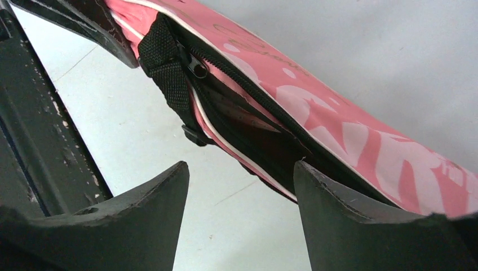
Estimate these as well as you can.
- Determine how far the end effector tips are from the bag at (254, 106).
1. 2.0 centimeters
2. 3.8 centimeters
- 2. 3.8 centimeters
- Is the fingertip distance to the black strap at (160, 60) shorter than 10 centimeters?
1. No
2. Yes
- 2. Yes
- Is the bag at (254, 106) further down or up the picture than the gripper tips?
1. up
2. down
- 1. up
